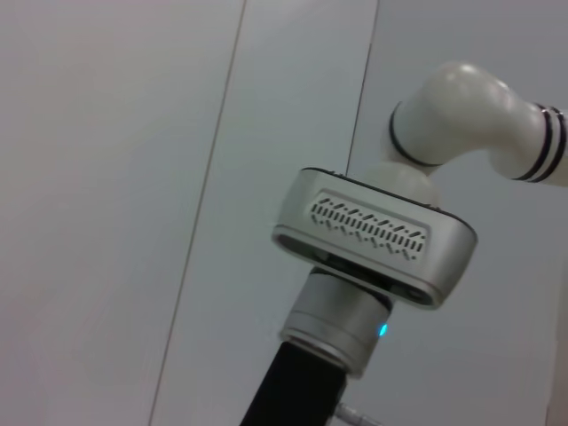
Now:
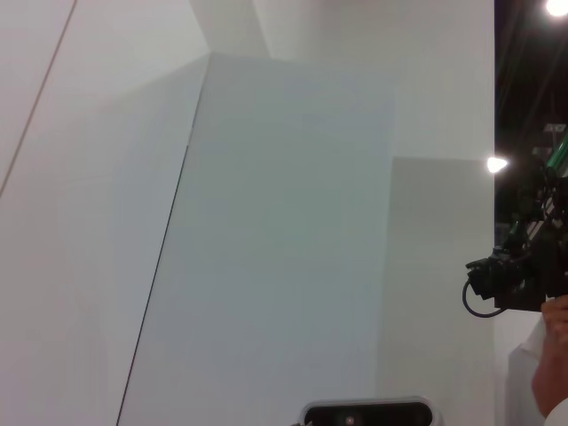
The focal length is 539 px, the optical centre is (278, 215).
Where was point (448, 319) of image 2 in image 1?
out of view
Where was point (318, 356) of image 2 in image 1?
[504, 228]
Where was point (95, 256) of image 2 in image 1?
[297, 148]
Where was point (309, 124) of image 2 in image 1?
[493, 0]
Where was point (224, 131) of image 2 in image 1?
[405, 22]
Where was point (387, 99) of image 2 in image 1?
out of view
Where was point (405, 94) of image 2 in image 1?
out of view
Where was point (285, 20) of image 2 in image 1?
out of view
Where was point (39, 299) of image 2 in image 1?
[259, 182]
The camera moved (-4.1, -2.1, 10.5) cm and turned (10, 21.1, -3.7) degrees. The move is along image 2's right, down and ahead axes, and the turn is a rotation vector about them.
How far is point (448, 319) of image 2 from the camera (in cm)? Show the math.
Match in image 1: out of view, so can't triangulate
Depth by eye ≈ 167.9 cm
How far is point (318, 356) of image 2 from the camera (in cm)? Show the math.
Match in image 1: (504, 228)
Lens distortion: small
Without the rotation = (504, 228) rotated by (-10, -21.1, 3.7) degrees = (291, 327)
Parallax in y = 327 - 356 = -29 px
Pixels from centre = 327 - 215 = 112 px
Depth = (focal length · move down - pixels from centre · move ahead) / parallax = (539 · (-2.1) - 112 · 10.5) / (-29) = (-1131.9 - 1176) / (-29) = -2307.9 / (-29) = 79.6 cm
